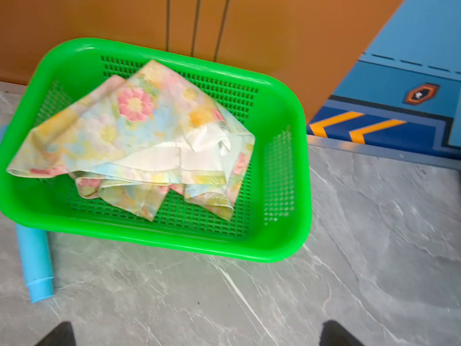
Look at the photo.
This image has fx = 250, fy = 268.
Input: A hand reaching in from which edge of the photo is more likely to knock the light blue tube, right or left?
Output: left
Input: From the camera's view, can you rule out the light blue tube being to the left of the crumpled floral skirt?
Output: no
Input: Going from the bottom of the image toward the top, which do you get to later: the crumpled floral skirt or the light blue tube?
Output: the crumpled floral skirt
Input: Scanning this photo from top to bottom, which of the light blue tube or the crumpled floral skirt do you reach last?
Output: the light blue tube
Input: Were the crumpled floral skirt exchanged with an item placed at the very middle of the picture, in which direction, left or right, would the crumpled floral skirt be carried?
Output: right
